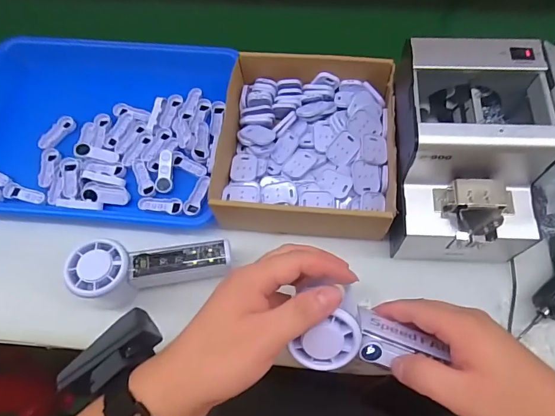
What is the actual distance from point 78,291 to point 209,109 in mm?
263

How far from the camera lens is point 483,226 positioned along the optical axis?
35.2 cm

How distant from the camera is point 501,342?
0.881 ft

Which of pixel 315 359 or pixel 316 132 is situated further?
pixel 316 132

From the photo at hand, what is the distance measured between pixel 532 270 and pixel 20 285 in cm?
65.0

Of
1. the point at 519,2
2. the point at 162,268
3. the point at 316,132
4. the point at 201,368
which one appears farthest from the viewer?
the point at 519,2

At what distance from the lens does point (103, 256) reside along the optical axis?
39.5 centimetres

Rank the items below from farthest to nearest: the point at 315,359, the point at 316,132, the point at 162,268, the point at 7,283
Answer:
the point at 7,283, the point at 316,132, the point at 162,268, the point at 315,359

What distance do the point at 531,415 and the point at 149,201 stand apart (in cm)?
40.9

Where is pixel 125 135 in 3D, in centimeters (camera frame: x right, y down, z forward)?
(-18.8, -9.1, 50.9)

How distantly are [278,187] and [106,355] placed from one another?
23.3 cm

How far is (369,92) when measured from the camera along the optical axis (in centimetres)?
46.4

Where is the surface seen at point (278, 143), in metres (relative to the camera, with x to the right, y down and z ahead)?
(0.002, -0.078, 0.480)

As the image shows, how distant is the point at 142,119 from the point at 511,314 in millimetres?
483

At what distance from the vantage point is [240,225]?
0.438 meters

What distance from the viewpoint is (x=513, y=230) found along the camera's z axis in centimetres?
36.7

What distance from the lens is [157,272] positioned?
1.327 feet

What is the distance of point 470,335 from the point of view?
27.1cm

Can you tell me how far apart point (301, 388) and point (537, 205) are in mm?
343

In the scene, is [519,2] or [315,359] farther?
[519,2]

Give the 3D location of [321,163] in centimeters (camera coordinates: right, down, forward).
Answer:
(5.1, -5.2, 45.8)

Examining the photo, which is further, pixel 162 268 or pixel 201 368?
pixel 162 268

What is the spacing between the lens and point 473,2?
0.916 metres
